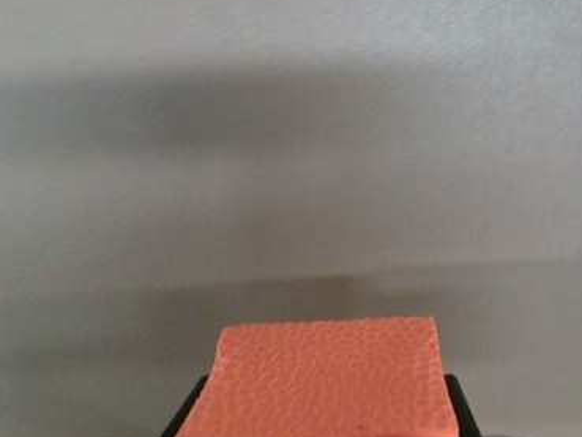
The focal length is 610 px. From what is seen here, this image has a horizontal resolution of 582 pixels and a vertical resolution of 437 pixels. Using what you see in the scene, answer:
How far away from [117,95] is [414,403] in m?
0.150

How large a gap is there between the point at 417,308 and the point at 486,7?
0.364 feet

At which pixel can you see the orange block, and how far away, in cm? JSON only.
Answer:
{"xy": [319, 431], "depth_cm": 12.3}

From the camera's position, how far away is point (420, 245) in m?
0.220

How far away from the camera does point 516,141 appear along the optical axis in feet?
0.678

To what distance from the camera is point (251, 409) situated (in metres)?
0.132

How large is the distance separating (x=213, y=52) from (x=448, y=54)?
0.081 m

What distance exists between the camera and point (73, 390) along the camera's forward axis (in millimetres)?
251

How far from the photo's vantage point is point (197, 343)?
240 mm

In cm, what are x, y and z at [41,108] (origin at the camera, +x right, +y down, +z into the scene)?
(-8.7, -3.9, 22.5)

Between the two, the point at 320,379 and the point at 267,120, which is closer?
the point at 320,379

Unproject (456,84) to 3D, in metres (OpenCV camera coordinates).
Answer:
(0.058, -0.047, 0.205)

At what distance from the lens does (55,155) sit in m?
0.228

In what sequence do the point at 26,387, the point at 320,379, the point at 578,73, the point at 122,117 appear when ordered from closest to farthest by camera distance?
the point at 320,379 < the point at 578,73 < the point at 122,117 < the point at 26,387

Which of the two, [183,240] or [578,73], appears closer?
[578,73]

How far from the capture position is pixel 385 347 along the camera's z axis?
5.82 inches

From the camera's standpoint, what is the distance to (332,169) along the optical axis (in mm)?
217

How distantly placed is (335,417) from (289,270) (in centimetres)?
10.5
